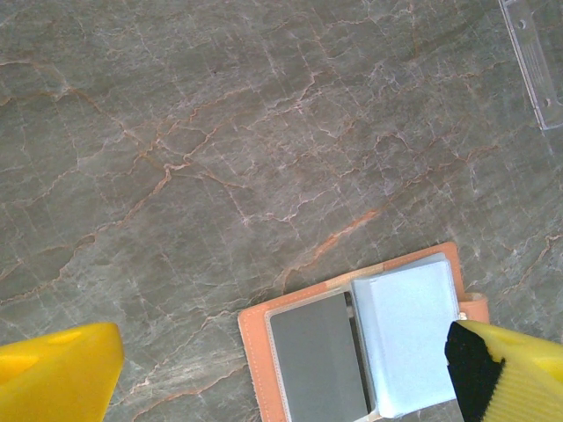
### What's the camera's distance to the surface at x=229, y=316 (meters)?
The range from the camera to the surface at x=229, y=316 is 0.208 meters.

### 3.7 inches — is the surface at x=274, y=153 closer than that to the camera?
No

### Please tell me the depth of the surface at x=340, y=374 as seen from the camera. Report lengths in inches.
The surface at x=340, y=374 has a depth from the camera of 8.5 inches.

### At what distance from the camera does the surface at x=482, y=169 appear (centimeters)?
From the lens, the surface at x=482, y=169 is about 25.3 centimeters away.

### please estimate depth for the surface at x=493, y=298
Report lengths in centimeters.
Seen from the camera, the surface at x=493, y=298 lies at a depth of 25.9 centimeters.

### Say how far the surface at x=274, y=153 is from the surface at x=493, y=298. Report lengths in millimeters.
Measured point to point, the surface at x=274, y=153 and the surface at x=493, y=298 are 199 millimeters apart.

